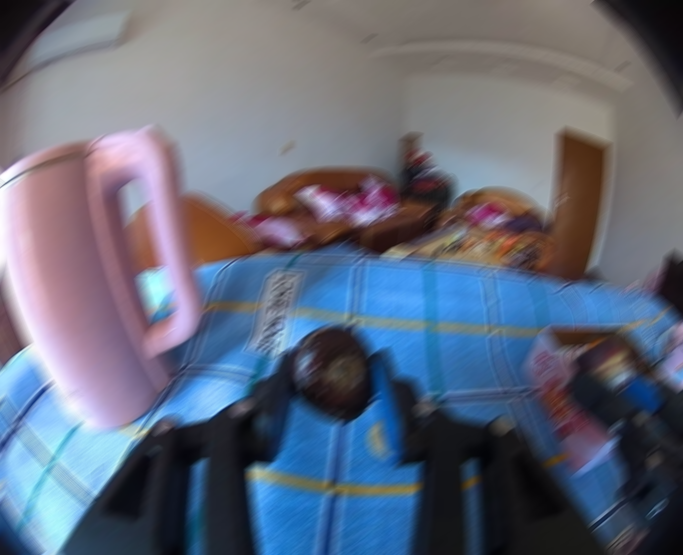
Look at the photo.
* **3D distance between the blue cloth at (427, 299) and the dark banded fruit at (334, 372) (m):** 0.2
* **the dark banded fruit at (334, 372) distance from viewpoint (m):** 0.1
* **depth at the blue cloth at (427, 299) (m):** 0.3
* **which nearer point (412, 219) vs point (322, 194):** point (322, 194)
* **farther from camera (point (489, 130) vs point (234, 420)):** point (489, 130)
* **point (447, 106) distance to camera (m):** 3.2
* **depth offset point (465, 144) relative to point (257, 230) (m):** 2.0
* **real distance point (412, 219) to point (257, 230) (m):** 2.0
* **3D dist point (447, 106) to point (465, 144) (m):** 0.7
